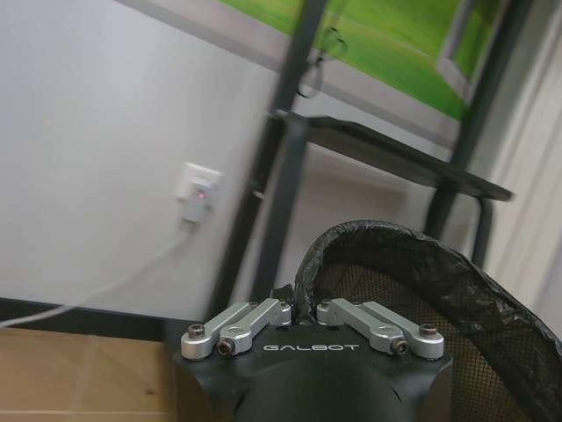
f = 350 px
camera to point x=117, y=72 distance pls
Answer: 68.3 cm
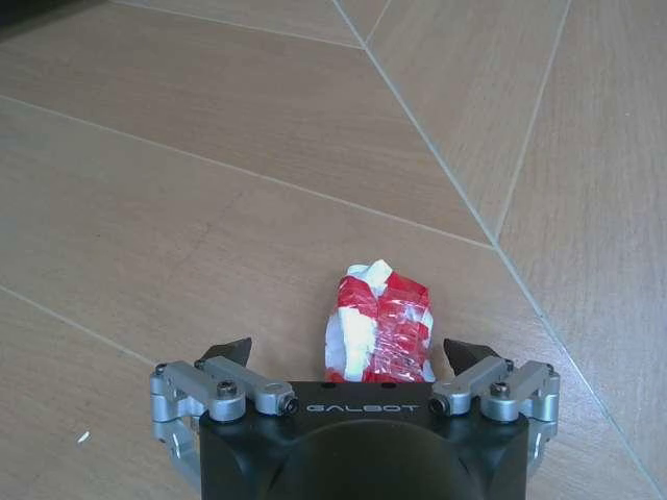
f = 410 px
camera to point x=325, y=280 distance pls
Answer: 24.9 cm
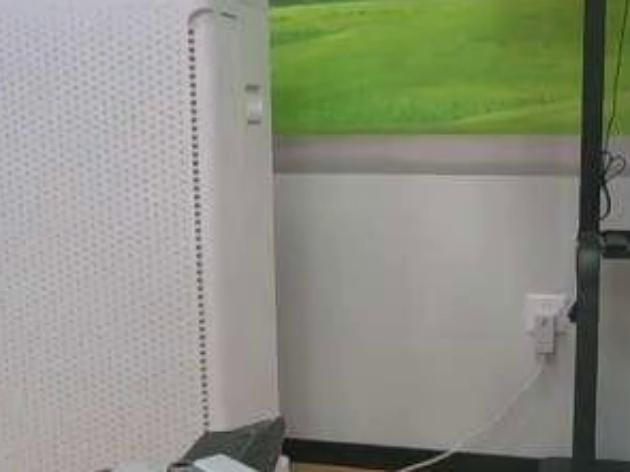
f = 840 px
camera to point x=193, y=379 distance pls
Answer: 146.9 cm
